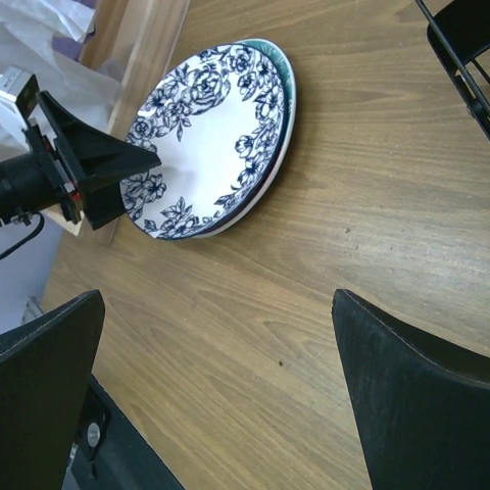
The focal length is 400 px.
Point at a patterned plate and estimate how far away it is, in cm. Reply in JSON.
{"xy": [210, 119], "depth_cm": 43.1}
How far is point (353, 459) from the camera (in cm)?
27.7
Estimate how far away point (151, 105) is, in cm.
47.6
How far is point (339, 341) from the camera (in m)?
0.140
